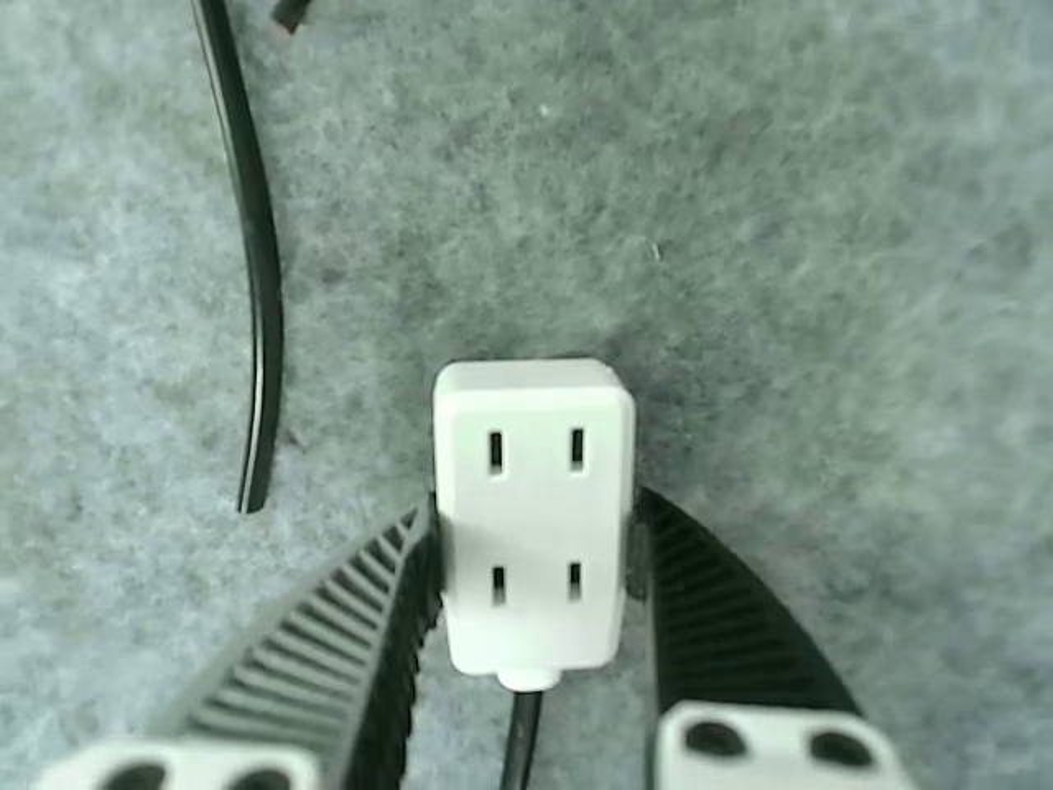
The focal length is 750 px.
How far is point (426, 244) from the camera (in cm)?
11.1
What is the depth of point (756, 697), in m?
0.08
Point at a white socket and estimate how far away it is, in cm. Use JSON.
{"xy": [535, 432], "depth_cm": 10.1}
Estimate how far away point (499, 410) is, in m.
0.10
